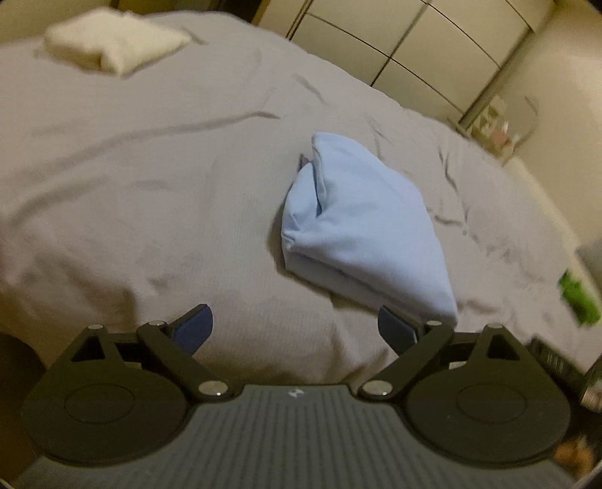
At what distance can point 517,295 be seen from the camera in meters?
0.500

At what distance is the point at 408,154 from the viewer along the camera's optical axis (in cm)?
70.4

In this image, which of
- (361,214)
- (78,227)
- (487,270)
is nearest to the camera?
(78,227)

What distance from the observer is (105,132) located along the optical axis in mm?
243

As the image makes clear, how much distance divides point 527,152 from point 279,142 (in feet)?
6.263

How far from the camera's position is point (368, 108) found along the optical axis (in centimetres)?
82.0

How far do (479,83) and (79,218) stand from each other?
8.667 ft

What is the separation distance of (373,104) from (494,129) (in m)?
1.415

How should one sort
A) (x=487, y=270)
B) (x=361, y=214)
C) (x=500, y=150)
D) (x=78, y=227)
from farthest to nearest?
(x=500, y=150) > (x=487, y=270) > (x=361, y=214) > (x=78, y=227)

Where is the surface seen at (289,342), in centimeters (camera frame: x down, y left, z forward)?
(7.7, 0.2, 20.5)

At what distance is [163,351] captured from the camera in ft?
0.250

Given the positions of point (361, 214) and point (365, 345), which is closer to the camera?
point (365, 345)

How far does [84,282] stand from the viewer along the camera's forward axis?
0.156m

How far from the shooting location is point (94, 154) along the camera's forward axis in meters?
0.221

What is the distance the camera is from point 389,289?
252 mm

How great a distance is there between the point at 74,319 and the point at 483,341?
0.221 m

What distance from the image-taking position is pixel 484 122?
69.09 inches

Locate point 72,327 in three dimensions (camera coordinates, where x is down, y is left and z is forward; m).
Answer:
(0.058, 0.147, 0.139)

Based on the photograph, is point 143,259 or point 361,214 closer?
point 143,259

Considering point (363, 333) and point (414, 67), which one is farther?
point (414, 67)

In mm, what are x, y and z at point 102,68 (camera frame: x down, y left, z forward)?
(-276, 305, 308)

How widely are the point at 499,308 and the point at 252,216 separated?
46.9cm

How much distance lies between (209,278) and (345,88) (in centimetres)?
88.6
